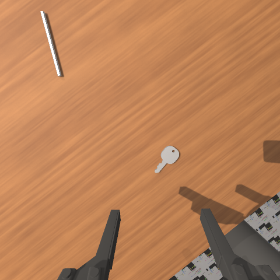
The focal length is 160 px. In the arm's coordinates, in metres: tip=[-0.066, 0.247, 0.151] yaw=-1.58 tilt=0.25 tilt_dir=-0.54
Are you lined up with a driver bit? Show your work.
Driver bit: pixel (50, 43)
Going straight down, the gripper lands at: (147, 174)
Gap right in the picture ≈ -0.105 m
Gap up in the picture ≈ 0.158 m
Picture right, in the arm's axes = (cos(yaw), sin(yaw)) = (cos(-1.58), sin(-1.58)) = (-0.009, -1.000)
Picture up, in the arm's axes = (-sin(yaw), cos(yaw)) = (1.000, -0.009)
Move = gap right · picture right + gap up · picture up = -0.105 · (-0.009, -1.000) + 0.158 · (1.000, -0.009) = (0.159, 0.104) m
New position = tip + move = (-0.066, 0.247) + (0.159, 0.104) = (0.093, 0.351) m
Length of the move = √(0.159² + 0.104²) = 0.190 m
Lined up (within 0.02 m)? 0.190 ≥ 0.02, so no
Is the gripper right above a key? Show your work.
Key: pixel (167, 157)
Going straight down, the gripper lands at: (147, 174)
Gap right in the picture ≈ 0.028 m
Gap up in the picture ≈ 0.023 m
Picture right, in the arm's axes = (cos(yaw), sin(yaw)) = (cos(-1.58), sin(-1.58)) = (-0.009, -1.000)
Picture up, in the arm's axes = (-sin(yaw), cos(yaw)) = (1.000, -0.009)
Move = gap right · picture right + gap up · picture up = 0.028 · (-0.009, -1.000) + 0.023 · (1.000, -0.009) = (0.023, -0.028) m
New position = tip + move = (-0.066, 0.247) + (0.023, -0.028) = (-0.043, 0.219) m
Length of the move = √(0.023² + (-0.028)²) = 0.036 m
Lined up (within 0.02 m)? 0.036 ≥ 0.02, so no
